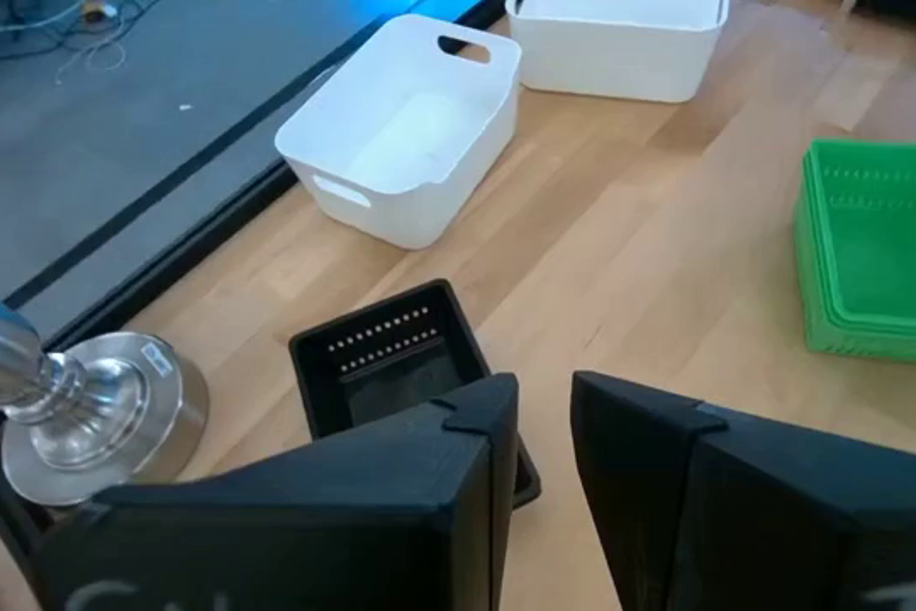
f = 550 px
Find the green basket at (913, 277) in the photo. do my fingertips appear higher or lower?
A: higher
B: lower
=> B
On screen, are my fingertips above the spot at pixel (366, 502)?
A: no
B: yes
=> B
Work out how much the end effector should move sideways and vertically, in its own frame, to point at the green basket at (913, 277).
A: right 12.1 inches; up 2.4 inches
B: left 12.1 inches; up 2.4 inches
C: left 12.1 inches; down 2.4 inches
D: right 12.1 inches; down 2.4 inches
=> D
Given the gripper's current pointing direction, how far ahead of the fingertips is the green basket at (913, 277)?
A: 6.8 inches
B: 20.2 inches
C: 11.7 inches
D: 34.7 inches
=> C
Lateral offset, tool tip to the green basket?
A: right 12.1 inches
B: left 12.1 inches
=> A
